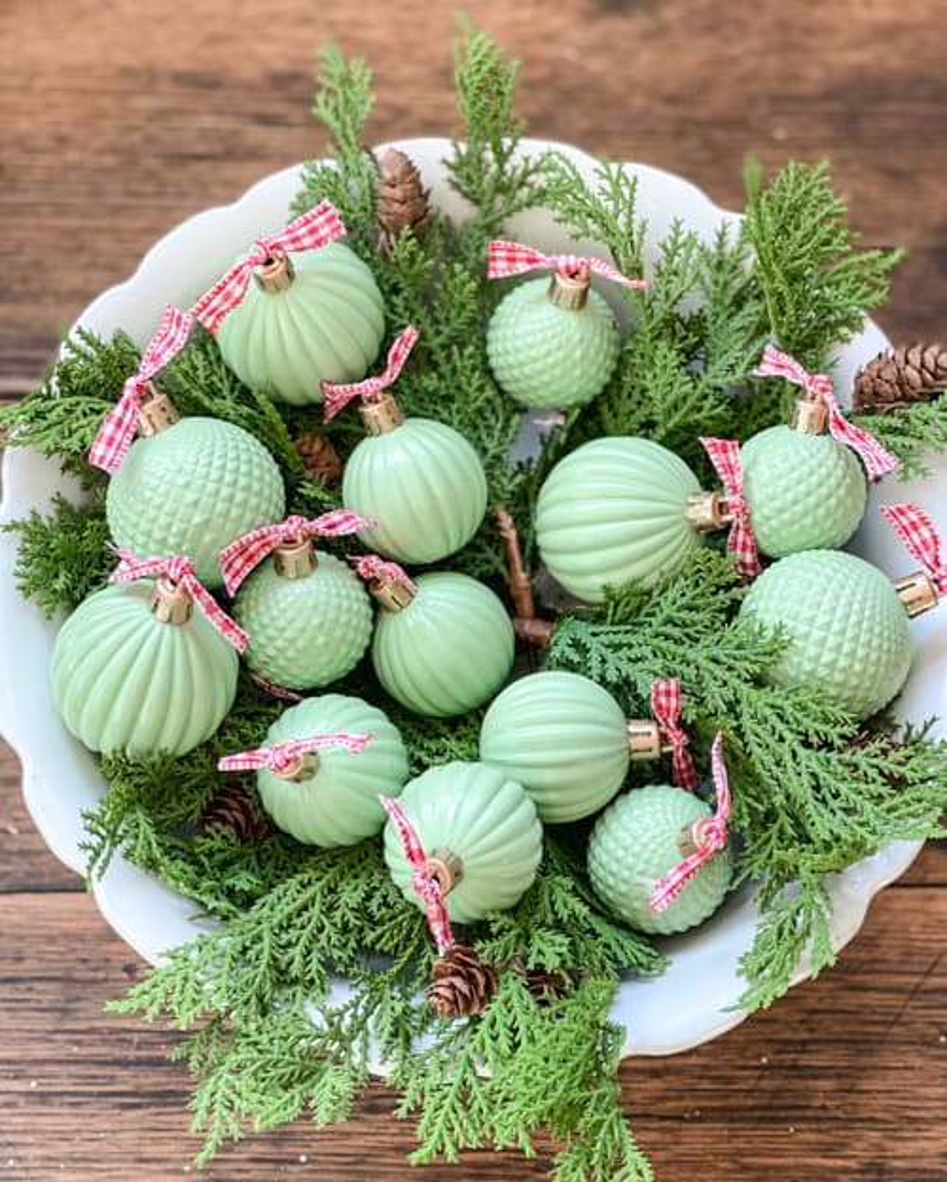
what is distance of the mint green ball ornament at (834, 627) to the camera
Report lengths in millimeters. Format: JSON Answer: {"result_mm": 715}
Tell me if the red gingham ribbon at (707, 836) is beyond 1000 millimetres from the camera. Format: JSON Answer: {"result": false}
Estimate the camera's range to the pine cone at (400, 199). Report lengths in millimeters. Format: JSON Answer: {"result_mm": 769}
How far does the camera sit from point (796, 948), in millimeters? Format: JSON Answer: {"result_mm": 691}
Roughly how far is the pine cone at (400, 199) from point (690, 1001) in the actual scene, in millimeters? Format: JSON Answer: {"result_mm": 296}
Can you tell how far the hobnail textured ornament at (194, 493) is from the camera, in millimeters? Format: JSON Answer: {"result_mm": 720}
